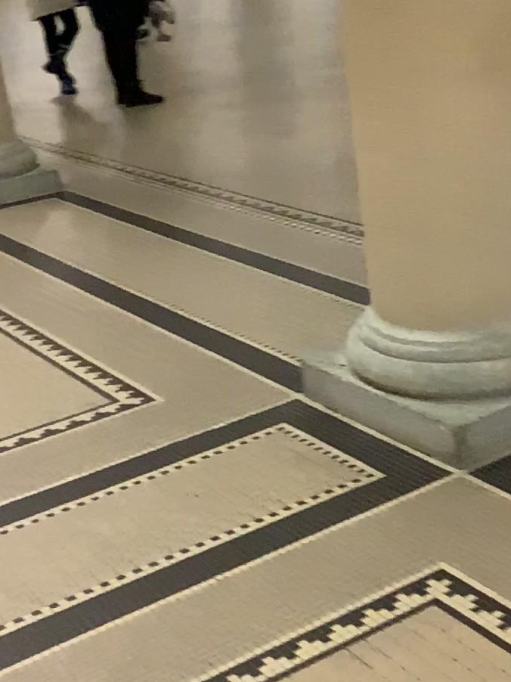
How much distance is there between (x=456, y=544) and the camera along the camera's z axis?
2.59 meters

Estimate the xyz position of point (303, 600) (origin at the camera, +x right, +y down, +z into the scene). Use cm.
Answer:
(10, 54, 246)

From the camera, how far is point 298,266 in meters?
4.71

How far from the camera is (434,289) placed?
10.0ft

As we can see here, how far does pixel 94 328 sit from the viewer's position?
14.3ft

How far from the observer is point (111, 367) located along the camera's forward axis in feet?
12.9

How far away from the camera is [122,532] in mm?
2857

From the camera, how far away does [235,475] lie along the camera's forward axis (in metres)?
3.06

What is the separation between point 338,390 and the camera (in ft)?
11.4

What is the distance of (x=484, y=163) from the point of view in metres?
2.91
